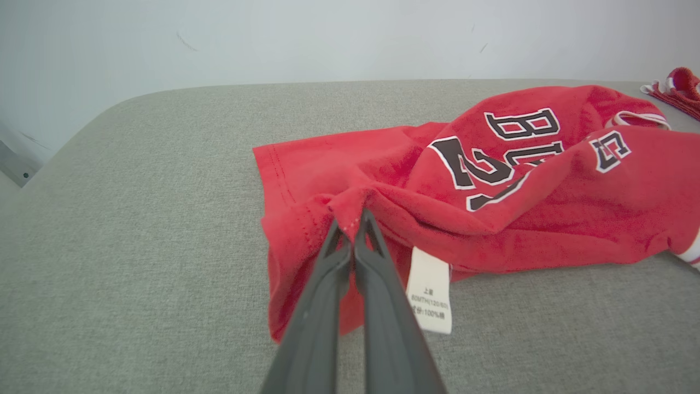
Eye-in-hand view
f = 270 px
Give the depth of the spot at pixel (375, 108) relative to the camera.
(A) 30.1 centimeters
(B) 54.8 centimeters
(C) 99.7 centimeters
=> A
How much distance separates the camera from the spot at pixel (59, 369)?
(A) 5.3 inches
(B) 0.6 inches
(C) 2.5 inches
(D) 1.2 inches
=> A
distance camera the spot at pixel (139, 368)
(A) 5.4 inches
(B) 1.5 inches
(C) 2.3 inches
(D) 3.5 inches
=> A
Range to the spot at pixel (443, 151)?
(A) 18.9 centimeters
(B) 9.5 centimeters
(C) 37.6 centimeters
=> A
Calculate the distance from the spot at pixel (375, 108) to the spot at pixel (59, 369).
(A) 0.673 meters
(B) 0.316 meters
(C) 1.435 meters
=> B
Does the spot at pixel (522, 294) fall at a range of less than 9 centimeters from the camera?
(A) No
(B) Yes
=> A
